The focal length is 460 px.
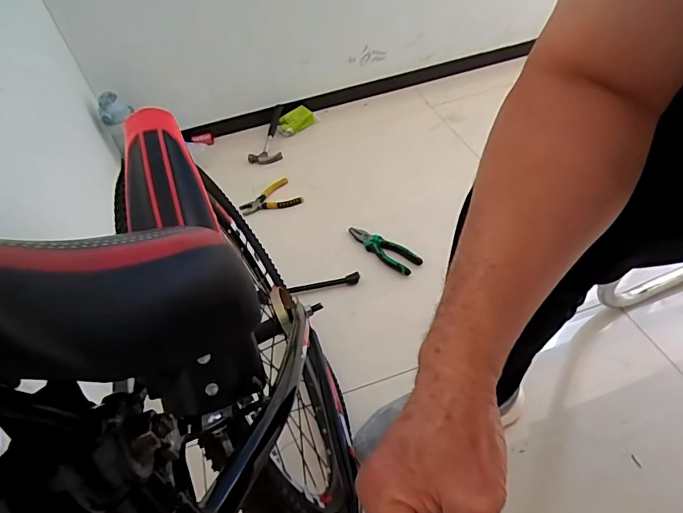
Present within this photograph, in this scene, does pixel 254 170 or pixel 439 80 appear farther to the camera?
pixel 439 80

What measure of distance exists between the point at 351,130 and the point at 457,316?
1.151 meters

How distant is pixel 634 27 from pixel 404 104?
1190mm

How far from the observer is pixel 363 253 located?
101.0cm

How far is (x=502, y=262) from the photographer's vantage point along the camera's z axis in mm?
283

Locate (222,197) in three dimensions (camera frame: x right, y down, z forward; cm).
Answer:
(-19.0, -9.4, 72.5)

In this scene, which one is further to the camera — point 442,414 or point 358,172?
point 358,172

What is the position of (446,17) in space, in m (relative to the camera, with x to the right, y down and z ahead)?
(0.346, -0.790, 1.514)

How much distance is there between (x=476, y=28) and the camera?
1538 mm

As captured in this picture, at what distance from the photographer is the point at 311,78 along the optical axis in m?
1.336

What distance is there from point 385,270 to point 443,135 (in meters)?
0.565

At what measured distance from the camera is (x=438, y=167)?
50.40 inches

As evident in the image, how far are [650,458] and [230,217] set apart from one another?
738 mm

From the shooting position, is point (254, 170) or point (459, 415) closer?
point (459, 415)

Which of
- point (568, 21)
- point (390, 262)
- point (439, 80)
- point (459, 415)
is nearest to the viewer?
point (459, 415)

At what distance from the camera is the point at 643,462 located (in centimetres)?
68.3

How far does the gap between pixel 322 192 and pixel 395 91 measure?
0.452m

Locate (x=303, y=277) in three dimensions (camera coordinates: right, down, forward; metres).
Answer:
(-0.079, 0.045, 0.952)

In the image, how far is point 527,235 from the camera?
0.927ft

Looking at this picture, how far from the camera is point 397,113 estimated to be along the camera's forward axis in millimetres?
1379

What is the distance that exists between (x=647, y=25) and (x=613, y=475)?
0.665 meters

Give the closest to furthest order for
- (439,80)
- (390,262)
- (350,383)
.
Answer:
1. (350,383)
2. (390,262)
3. (439,80)

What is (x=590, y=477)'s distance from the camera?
679 millimetres
